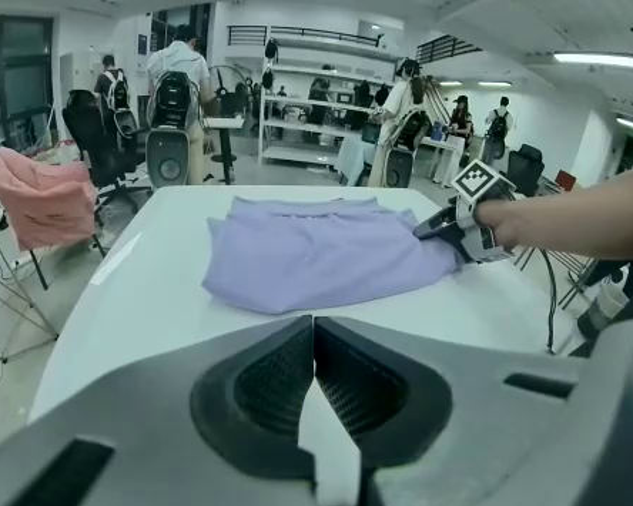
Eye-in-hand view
(1) Could you estimate how far the spot at pixel [344, 180] is from the camera, in inches?
Solution: The depth is 111.7 inches.
(2) The spot at pixel [499, 218] from the spot at pixel [161, 321], distance, in inches?
Solution: That's roughly 19.6 inches.
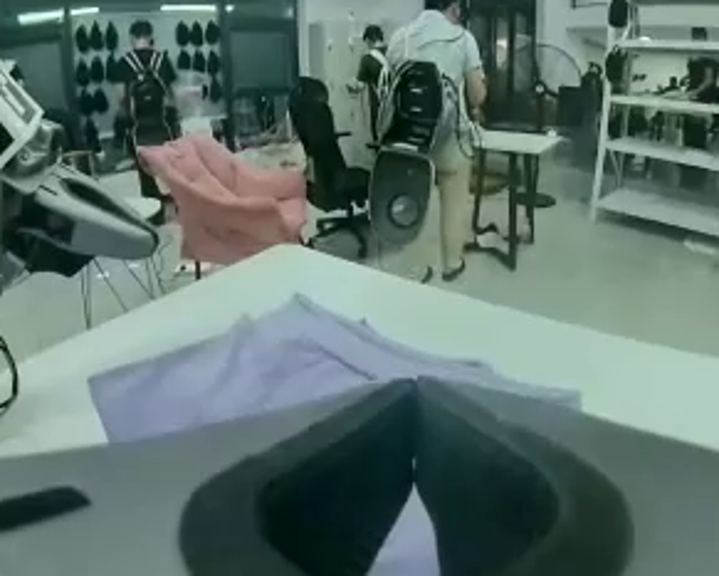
(3) Could you estimate how far the spot at pixel [542, 330] is from the camera, in inches?
Solution: The depth is 16.6 inches.
(4) The spot at pixel [618, 381] from the spot at pixel [542, 330], distance, in inches?
Solution: That's roughly 4.3 inches.
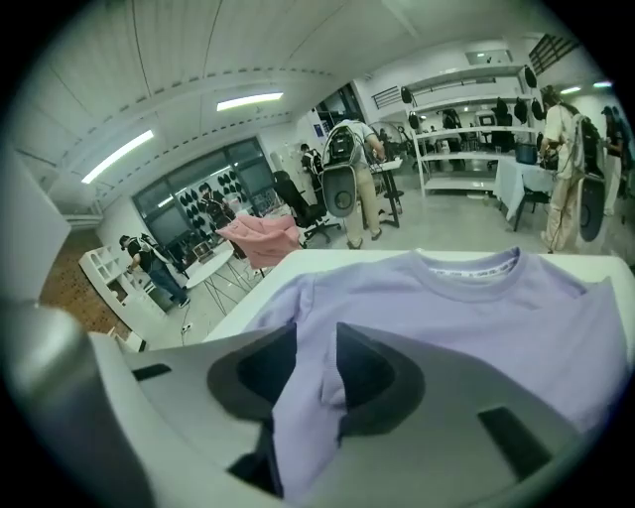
(5) Could you estimate how far the spot at pixel [223, 328] is from the camera, in inches?
Solution: The depth is 10.0 inches.
(6) The spot at pixel [287, 184] from the spot at pixel [238, 241], distance, in inches?
Solution: That's roughly 34.5 inches.
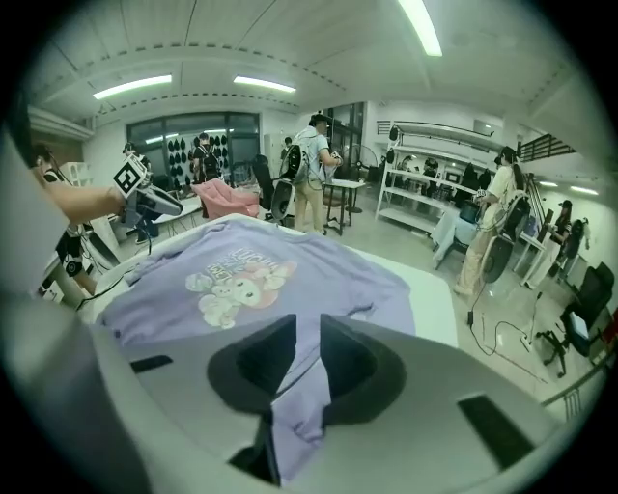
(7) Could you estimate how far the spot at pixel [288, 283] is from the camera, in inches?
Solution: The depth is 10.5 inches.
(8) The spot at pixel [408, 228] from the spot at pixel [288, 283], distance, in inches?
Solution: That's roughly 119.4 inches.
